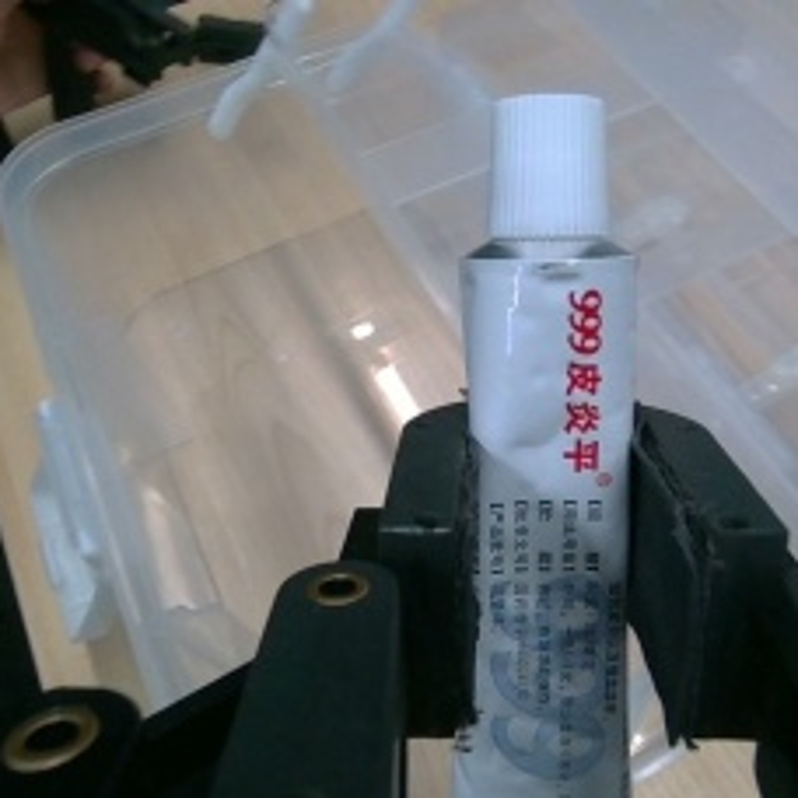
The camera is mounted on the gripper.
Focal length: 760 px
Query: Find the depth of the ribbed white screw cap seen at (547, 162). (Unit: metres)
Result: 0.092
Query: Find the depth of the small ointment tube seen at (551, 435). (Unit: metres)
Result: 0.093
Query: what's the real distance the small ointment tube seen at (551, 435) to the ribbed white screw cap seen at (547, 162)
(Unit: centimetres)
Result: 3.3
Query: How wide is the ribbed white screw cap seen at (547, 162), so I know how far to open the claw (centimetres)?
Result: 1.4
